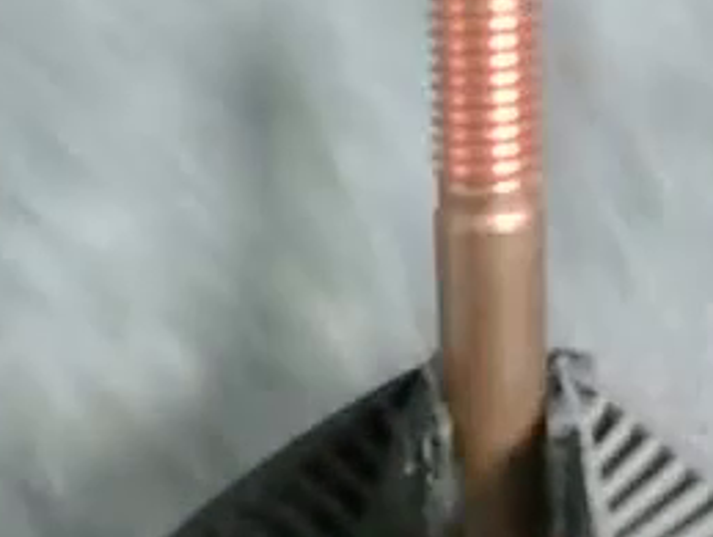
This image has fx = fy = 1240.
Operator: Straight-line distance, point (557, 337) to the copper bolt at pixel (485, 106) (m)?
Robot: Approximately 0.073 m.
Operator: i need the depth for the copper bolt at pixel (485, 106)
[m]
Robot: Approximately 0.112 m.
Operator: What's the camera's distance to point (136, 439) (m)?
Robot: Approximately 0.181 m.
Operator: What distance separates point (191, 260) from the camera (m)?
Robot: Approximately 0.167 m.
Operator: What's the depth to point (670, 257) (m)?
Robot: Approximately 0.173 m.
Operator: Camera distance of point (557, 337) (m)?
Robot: Approximately 0.178 m.
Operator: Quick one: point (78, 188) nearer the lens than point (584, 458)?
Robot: No.
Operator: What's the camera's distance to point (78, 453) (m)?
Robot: Approximately 0.181 m.
